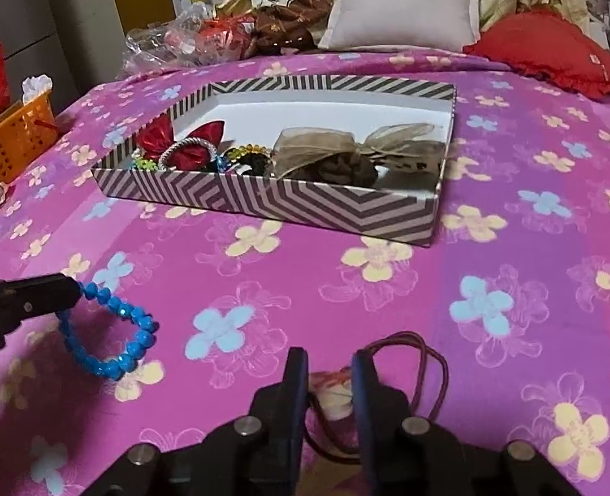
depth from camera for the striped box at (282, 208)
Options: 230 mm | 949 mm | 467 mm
230 mm
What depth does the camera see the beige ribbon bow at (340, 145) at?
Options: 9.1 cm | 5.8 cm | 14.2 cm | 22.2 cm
22.2 cm
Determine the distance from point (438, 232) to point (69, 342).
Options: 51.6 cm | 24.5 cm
24.5 cm
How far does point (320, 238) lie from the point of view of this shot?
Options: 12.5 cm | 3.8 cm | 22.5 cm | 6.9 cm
22.5 cm
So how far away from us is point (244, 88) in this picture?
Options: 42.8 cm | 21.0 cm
42.8 cm
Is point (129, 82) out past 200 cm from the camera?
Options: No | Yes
No
